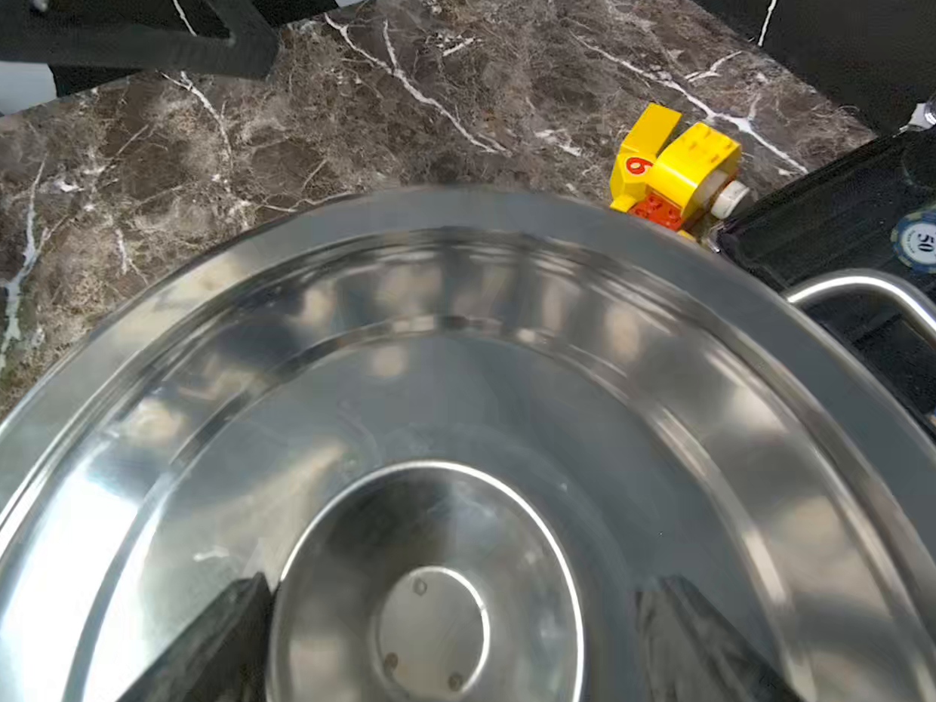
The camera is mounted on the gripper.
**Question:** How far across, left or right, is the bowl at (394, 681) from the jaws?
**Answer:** Left 0.012 m

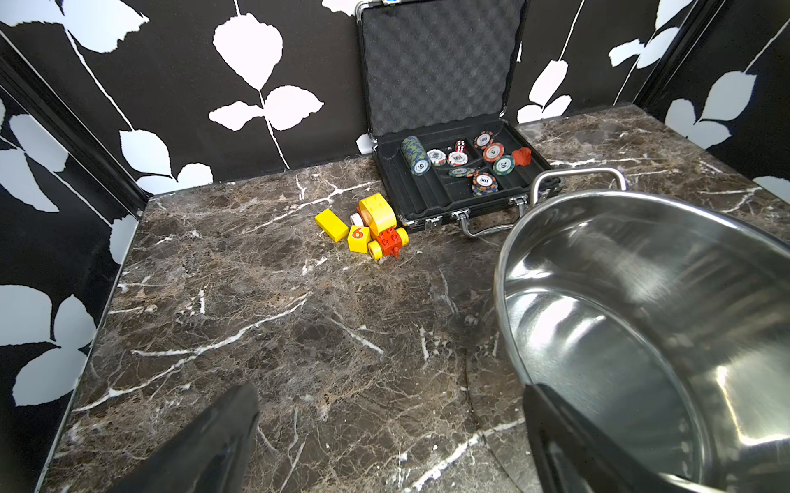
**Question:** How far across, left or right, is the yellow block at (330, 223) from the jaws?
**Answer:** Left 0.096 m

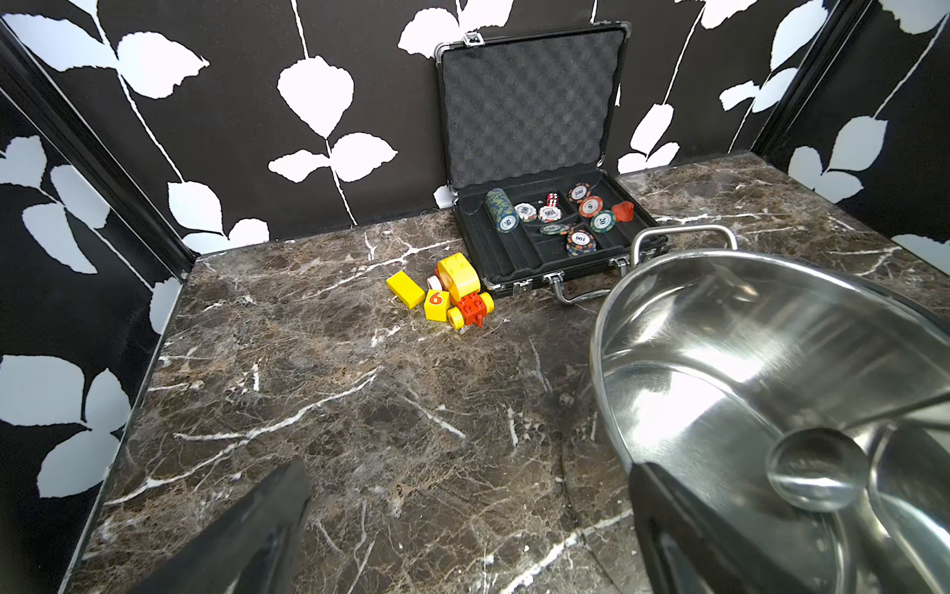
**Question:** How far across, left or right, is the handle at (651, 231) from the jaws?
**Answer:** Right 0.170 m

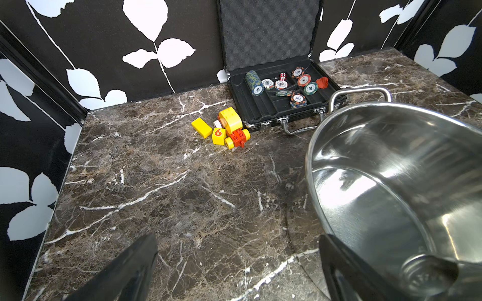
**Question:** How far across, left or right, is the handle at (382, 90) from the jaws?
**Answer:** Right 0.230 m

